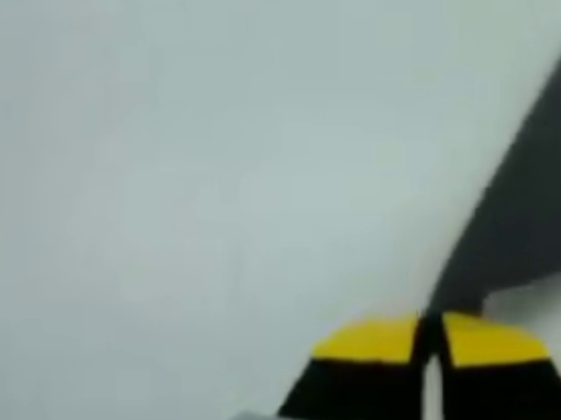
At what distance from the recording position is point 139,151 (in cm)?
29.2

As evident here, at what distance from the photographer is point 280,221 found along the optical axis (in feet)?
0.793

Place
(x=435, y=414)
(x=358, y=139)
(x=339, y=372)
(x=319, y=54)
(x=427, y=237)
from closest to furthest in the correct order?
(x=339, y=372) < (x=435, y=414) < (x=427, y=237) < (x=358, y=139) < (x=319, y=54)

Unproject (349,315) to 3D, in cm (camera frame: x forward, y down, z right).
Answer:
(21.5, 5.3, 3.2)

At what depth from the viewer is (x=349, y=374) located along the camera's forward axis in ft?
0.299

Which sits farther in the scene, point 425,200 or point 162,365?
point 162,365

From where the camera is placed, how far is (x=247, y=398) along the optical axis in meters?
0.221

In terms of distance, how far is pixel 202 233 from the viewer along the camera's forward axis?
0.842 feet

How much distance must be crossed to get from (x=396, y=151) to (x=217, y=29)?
0.168 meters

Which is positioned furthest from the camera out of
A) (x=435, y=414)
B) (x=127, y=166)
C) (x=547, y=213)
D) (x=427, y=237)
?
(x=127, y=166)

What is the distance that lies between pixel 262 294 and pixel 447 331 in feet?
0.473

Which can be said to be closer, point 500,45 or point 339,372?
point 339,372

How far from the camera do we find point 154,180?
28.0cm

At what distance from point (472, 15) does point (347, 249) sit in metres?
0.169

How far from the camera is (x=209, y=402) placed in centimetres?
22.8

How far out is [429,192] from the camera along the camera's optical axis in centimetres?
21.7

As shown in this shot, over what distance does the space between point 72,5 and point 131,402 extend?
14.75 inches

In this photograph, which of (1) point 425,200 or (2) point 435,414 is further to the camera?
(1) point 425,200

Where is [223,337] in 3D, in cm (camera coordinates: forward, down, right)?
(23.5, 7.0, -3.5)

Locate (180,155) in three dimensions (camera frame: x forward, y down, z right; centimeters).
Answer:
(27.8, -3.2, -6.6)

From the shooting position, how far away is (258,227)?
0.245 m

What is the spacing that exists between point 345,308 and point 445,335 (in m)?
0.120

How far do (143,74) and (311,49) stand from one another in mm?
136
